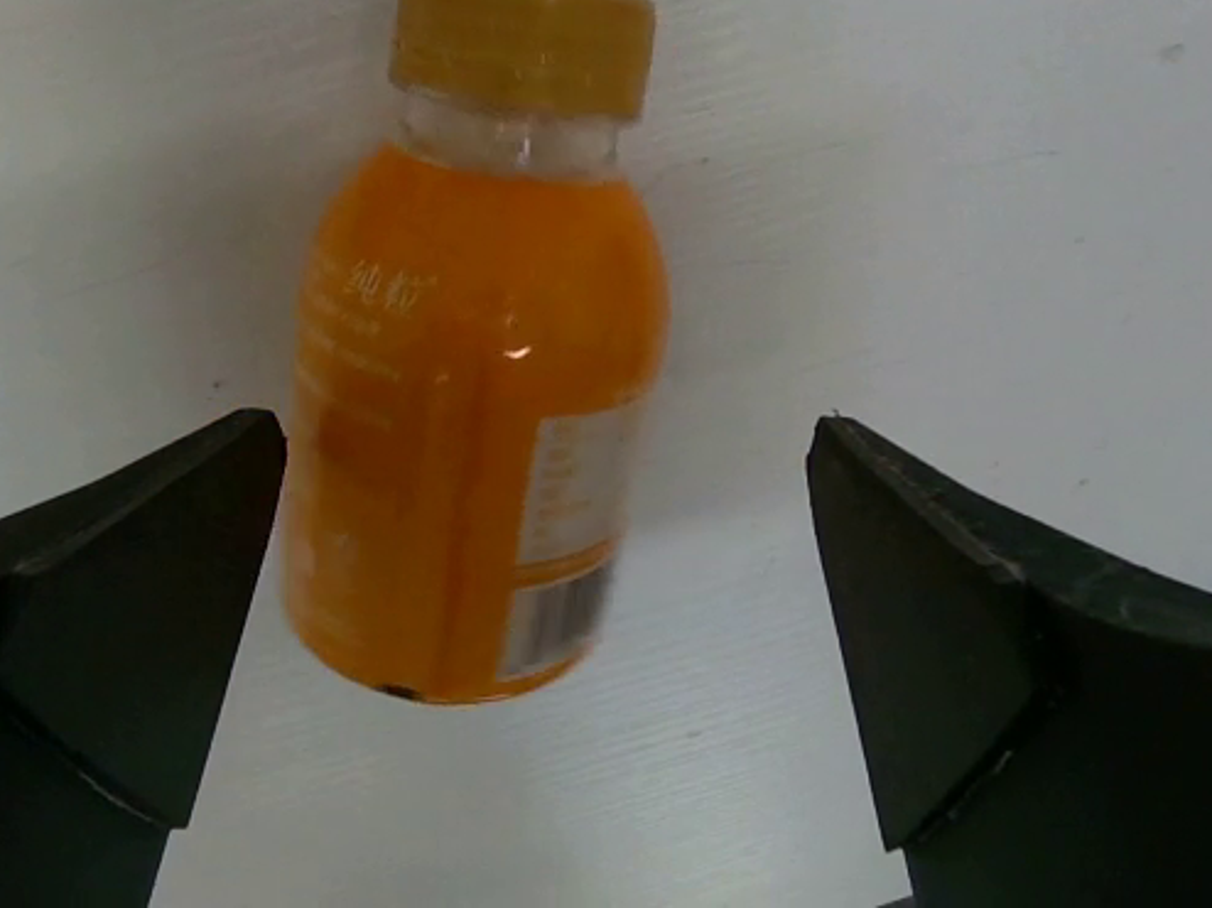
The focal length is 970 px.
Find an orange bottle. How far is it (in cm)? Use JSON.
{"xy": [487, 295], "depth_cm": 13.4}
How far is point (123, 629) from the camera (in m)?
0.102
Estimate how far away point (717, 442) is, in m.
0.231
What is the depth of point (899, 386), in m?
0.232
